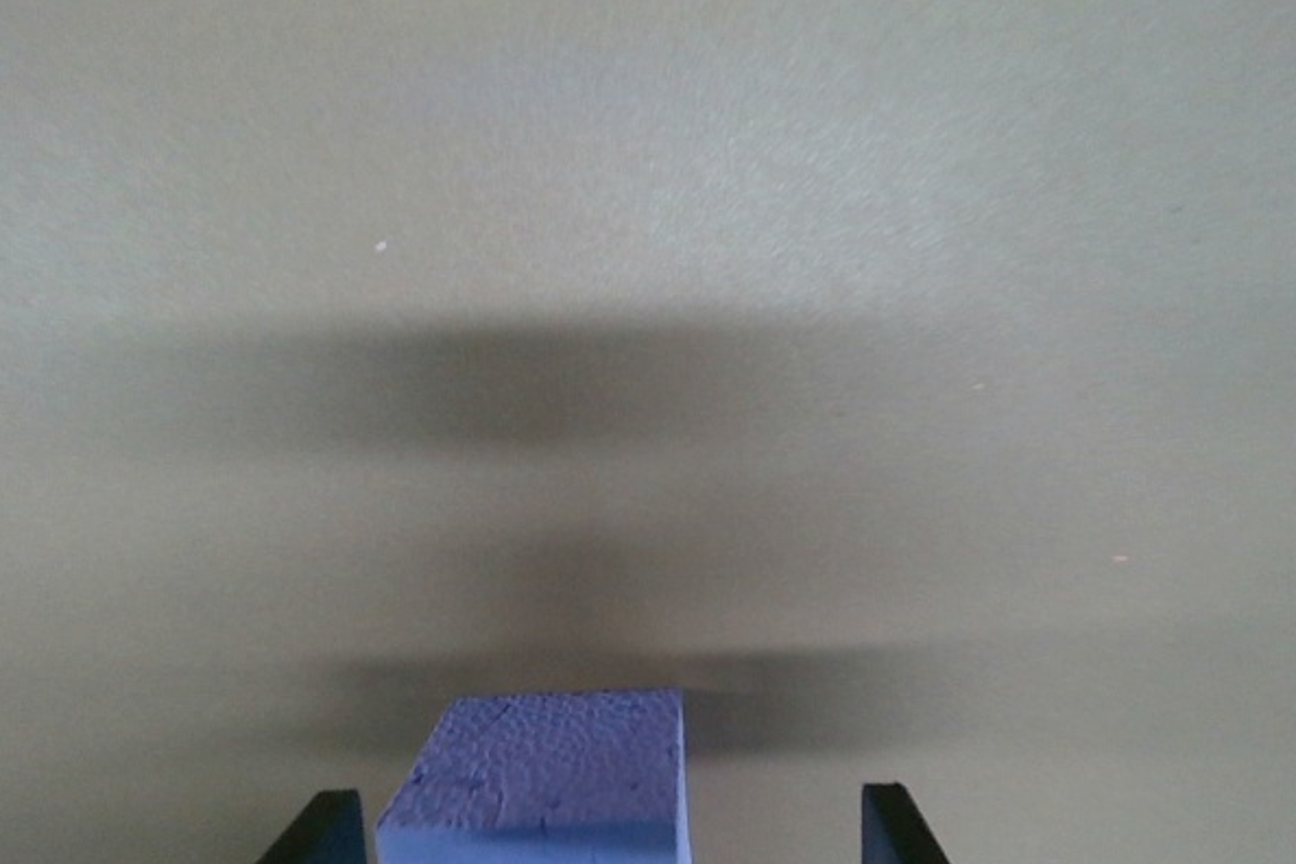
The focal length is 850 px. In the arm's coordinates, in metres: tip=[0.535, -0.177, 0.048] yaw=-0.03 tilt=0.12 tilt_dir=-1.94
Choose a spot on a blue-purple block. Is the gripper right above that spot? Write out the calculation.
Blue-purple block: pixel (531, 836)
Spot straight below the gripper: (618, 771)
Gap right in the picture ≈ -0.016 m
Gap up in the picture ≈ -0.007 m
Picture right, in the arm's axes = (cos(yaw), sin(yaw)) = (cos(-0.03), sin(-0.03)) = (1.000, -0.030)
Picture up, in the arm's axes = (-sin(yaw), cos(yaw)) = (0.030, 1.000)
Move = gap right · picture right + gap up · picture up = -0.016 · (1.000, -0.030) + (-0.007) · (0.030, 1.000) = (-0.016, -0.007) m
Goal = tip + move = (0.535, -0.177) + (-0.016, -0.007) = (0.519, -0.184) m
Length of the move = √((-0.016)² + (-0.007)²) = 0.017 m
Lined up (within 0.02 m)? 0.017 < 0.02, so yes
